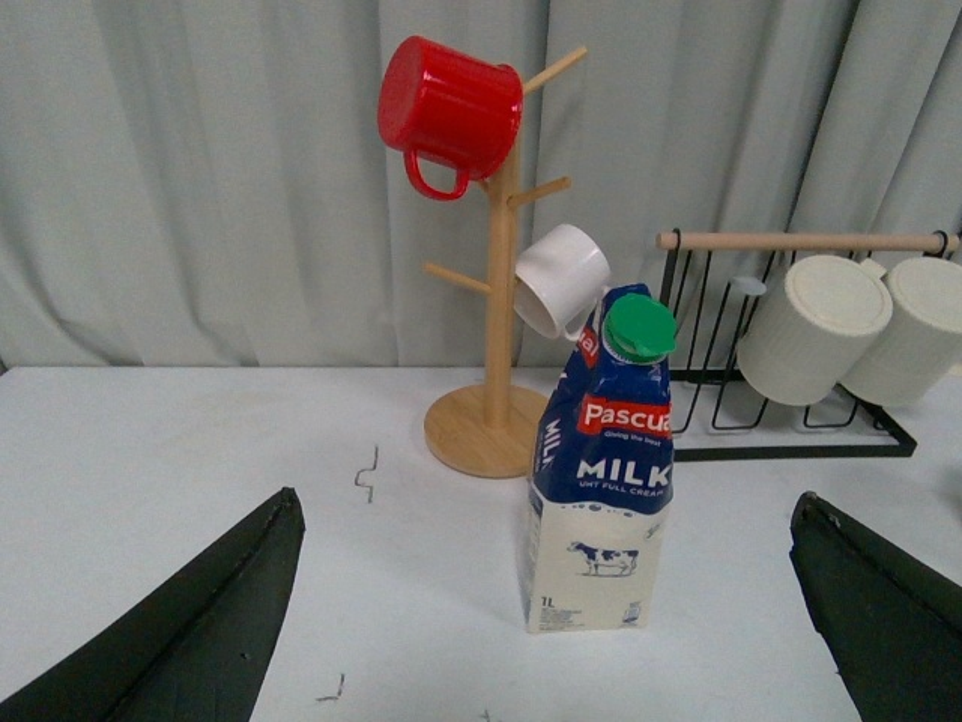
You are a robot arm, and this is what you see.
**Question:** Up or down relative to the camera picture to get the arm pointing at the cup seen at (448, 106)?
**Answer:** up

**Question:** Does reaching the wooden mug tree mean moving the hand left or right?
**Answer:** left

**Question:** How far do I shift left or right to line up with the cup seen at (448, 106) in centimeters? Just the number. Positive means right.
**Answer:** -2.7

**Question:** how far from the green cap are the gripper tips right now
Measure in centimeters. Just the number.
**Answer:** 18.0

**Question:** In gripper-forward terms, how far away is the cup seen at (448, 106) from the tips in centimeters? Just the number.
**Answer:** 30.3

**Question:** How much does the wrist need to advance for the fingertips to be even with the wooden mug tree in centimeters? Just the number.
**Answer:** 35.1

